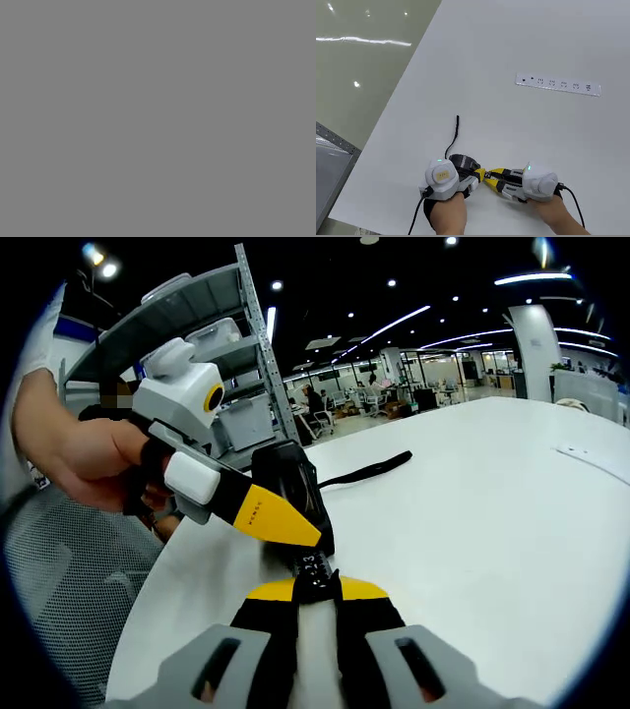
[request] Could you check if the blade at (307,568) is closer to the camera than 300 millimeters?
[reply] yep
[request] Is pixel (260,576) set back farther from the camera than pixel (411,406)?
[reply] nope
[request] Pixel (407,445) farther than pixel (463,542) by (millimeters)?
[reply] around 210 millimeters
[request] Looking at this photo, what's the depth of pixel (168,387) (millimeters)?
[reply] around 111 millimeters
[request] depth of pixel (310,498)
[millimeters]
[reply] around 140 millimeters
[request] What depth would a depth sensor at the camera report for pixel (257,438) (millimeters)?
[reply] around 1095 millimeters
